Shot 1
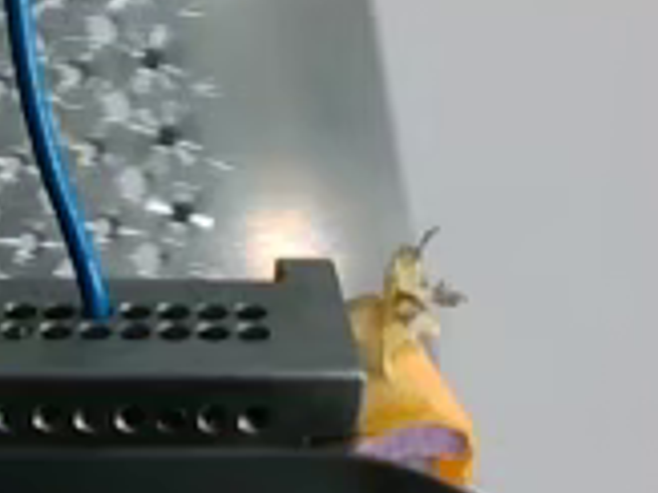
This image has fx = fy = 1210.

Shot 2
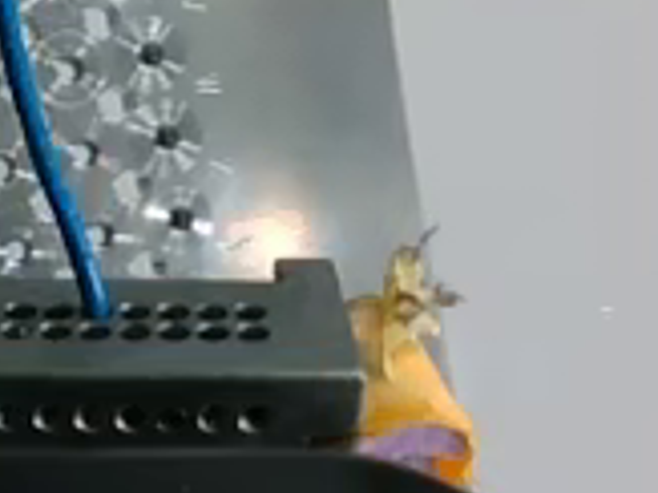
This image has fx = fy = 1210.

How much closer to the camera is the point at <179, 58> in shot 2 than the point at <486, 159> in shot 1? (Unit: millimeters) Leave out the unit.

72

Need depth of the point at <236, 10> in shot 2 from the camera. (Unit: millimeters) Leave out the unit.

303

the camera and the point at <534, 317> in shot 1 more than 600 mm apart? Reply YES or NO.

NO.

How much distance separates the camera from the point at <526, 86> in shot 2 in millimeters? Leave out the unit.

351

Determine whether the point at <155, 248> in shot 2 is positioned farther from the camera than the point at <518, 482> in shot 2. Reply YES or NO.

NO.

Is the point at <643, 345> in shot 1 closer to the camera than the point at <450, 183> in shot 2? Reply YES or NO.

NO.

